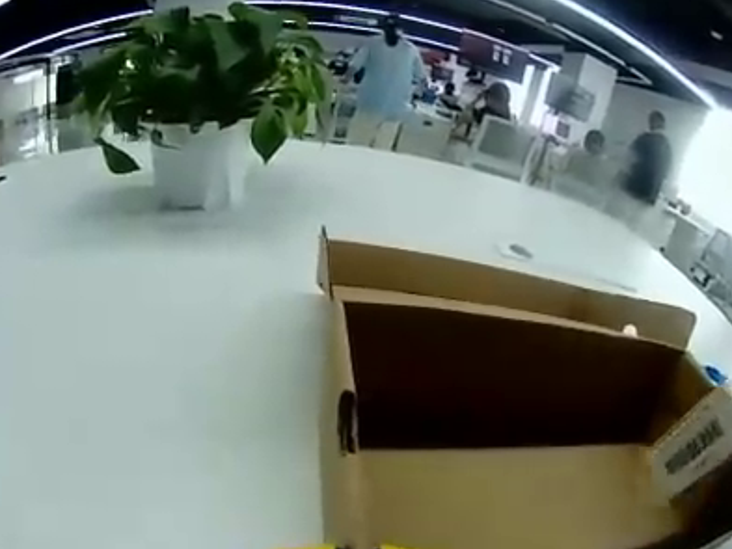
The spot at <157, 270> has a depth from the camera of 36 cm.
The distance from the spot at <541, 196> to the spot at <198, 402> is 104 cm.
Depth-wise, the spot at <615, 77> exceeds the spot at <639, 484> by 437 cm.
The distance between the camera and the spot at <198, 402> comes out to 23 cm.
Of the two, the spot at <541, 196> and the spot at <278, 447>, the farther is the spot at <541, 196>.
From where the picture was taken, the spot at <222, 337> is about 29 cm away.
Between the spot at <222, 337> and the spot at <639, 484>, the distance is 35 cm.
